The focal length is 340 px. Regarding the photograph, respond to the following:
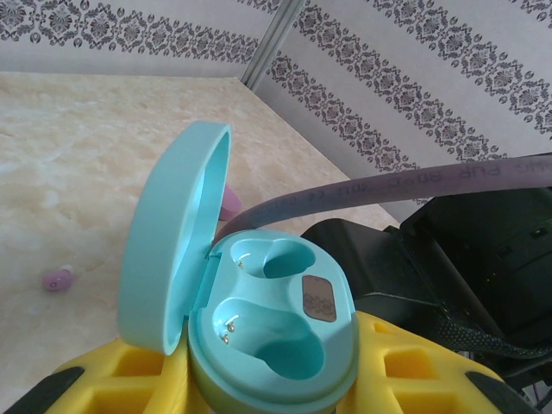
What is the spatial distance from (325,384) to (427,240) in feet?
0.451

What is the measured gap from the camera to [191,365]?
0.226ft

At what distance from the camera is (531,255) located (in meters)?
0.137

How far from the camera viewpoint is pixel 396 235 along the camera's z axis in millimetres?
167

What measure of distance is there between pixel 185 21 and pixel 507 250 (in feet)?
2.177

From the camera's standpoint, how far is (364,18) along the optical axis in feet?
2.475

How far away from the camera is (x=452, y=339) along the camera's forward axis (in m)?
0.137

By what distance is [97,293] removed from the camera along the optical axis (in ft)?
0.996

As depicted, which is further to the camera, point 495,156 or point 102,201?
point 495,156

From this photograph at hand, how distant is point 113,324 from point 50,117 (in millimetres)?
290

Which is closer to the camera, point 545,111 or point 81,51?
point 81,51

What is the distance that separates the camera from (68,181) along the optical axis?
0.372 m

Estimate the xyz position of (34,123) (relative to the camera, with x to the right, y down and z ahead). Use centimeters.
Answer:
(-28.3, -10.4, 40.4)

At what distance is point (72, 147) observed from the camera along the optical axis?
41.0 cm

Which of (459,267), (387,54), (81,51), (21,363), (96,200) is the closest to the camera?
(459,267)

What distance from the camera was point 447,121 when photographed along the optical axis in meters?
0.733

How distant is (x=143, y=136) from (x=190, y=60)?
0.980 ft

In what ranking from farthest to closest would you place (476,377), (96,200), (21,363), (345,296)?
(96,200), (21,363), (345,296), (476,377)

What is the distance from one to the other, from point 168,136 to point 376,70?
0.513 meters

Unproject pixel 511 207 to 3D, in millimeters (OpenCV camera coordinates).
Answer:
(107, -1, 148)

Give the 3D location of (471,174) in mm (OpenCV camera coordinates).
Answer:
(51, -9, 86)

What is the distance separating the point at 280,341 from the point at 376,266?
61 mm
